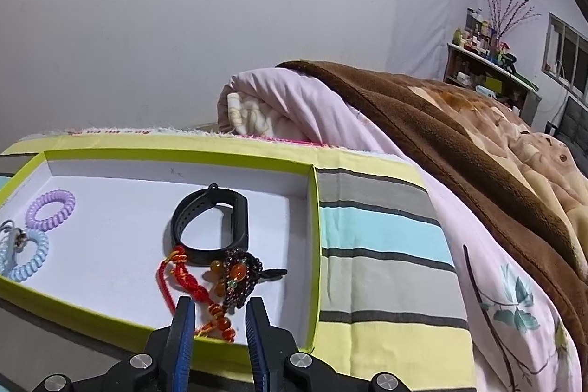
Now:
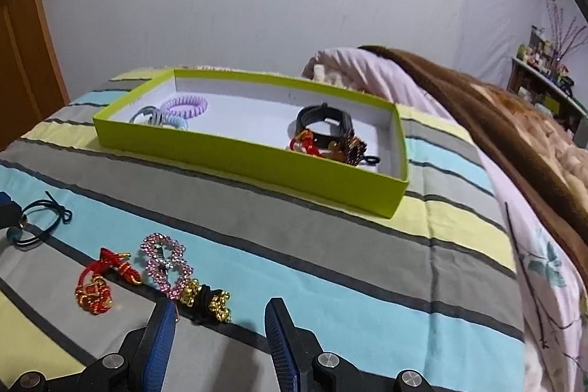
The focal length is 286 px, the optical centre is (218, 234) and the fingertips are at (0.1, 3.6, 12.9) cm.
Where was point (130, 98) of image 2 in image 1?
[3, 196]
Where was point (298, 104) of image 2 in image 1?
[184, 182]
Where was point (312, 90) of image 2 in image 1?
[200, 162]
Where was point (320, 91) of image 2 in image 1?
[211, 161]
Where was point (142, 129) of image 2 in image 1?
out of view
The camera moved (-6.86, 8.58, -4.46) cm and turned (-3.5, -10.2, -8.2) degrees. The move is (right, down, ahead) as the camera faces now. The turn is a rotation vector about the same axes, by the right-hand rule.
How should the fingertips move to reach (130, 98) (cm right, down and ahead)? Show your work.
In image 1: (3, 196)
Lens distortion: too large to triangulate
Estimated depth ~ 28.7 cm
Right of the camera ~ -9.9 cm
Down from the camera ~ -15.5 cm
From the fingertips = (right, down, depth) - fingertips = (-9.9, -15.5, 28.7) - (0.1, 3.6, 12.9) = (-10.0, -19.1, 15.8) cm
Between the fingers? no
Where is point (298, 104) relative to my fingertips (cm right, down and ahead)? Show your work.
In image 1: (184, 182)
Lens distortion: too large to triangulate
Estimated depth ~ 29.5 cm
Right of the camera ~ 9.2 cm
Down from the camera ~ -14.9 cm
From the fingertips = (right, down, depth) - fingertips = (9.2, -14.9, 29.5) - (0.1, 3.6, 12.9) = (9.1, -18.5, 16.6) cm
Between the fingers? no
